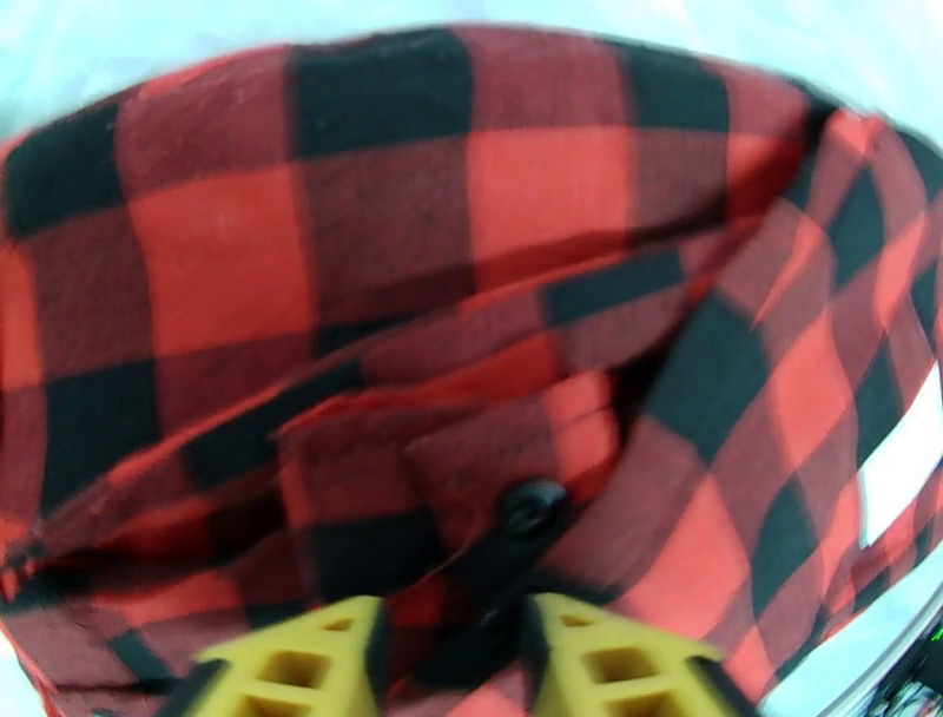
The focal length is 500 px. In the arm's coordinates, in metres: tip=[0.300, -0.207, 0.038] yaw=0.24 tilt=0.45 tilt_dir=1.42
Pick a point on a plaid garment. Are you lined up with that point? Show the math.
Plaid garment: pixel (325, 295)
Spot straight below the gripper: (465, 597)
Error right in the picture ≈ -0.028 m
Error up in the picture ≈ 0.063 m
Picture right, in the arm's axes = (cos(yaw), sin(yaw)) = (cos(0.24), sin(0.24)) = (0.971, 0.238)
Picture up, in the arm's axes = (-sin(yaw), cos(yaw)) = (-0.238, 0.971)
Move = error right · picture right + error up · picture up = -0.028 · (0.971, 0.238) + 0.063 · (-0.238, 0.971) = (-0.042, 0.055) m
Target = tip + move = (0.300, -0.207) + (-0.042, 0.055) = (0.258, -0.152) m
Distance to move = √((-0.042)² + 0.055²) = 0.069 m
Lined up (within 0.02 m)? 0.069 ≥ 0.02, so no
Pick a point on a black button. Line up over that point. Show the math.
Black button: pixel (532, 504)
Spot straight below the gripper: (465, 597)
Error right in the picture ≈ 0.013 m
Error up in the picture ≈ 0.022 m
Picture right, in the arm's axes = (cos(yaw), sin(yaw)) = (cos(0.24), sin(0.24)) = (0.971, 0.238)
Picture up, in the arm's axes = (-sin(yaw), cos(yaw)) = (-0.238, 0.971)
Move = error right · picture right + error up · picture up = 0.013 · (0.971, 0.238) + 0.022 · (-0.238, 0.971) = (0.007, 0.024) m
Target = tip + move = (0.300, -0.207) + (0.007, 0.024) = (0.307, -0.183) m
Distance to move = √(0.007² + 0.024²) = 0.025 m
Lined up to begin with (within 0.02 m)? 0.025 ≥ 0.02, so no
